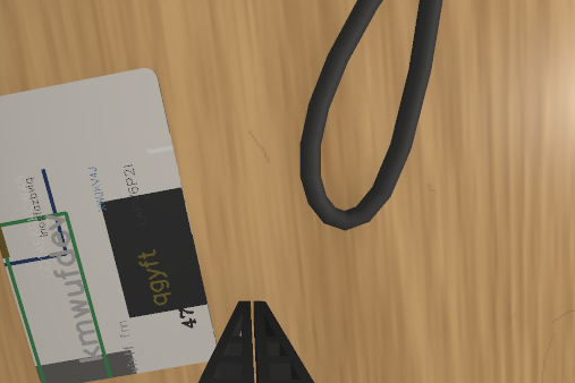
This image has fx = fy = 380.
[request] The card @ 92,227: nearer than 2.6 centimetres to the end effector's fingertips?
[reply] no
